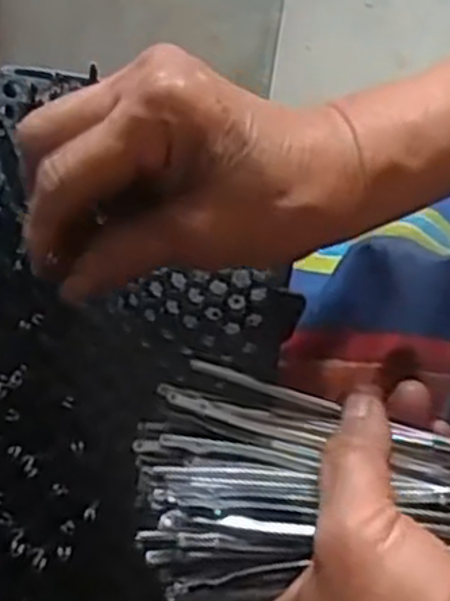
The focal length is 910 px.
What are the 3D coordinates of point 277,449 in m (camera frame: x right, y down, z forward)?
(0.018, 0.051, 0.325)

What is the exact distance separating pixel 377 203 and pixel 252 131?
0.051 metres

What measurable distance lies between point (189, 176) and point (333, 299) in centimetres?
18.6

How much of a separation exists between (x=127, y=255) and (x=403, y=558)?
5.01 inches

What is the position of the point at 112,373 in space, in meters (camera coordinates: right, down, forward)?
(-0.045, 0.029, 0.375)

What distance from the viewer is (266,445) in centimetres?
32.6

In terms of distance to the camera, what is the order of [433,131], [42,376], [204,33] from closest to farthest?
1. [433,131]
2. [42,376]
3. [204,33]

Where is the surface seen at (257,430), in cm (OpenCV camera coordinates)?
(1.2, 4.6, 33.2)

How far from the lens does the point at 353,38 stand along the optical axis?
108.0 cm

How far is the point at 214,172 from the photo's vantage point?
289 mm

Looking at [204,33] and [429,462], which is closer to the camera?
[429,462]

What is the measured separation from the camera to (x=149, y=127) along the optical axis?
0.282 meters

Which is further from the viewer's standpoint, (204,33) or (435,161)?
(204,33)

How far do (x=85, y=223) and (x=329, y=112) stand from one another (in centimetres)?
9.5

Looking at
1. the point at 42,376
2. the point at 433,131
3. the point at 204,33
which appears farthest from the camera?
the point at 204,33

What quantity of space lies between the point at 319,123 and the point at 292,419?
106 millimetres

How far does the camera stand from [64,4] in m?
0.496

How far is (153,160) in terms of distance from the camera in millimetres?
287

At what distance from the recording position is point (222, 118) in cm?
28.6

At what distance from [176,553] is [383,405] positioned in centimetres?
8.6

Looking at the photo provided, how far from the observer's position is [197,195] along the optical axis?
29.1 cm

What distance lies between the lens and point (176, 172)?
0.953 feet

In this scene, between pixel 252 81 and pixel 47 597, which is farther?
pixel 252 81
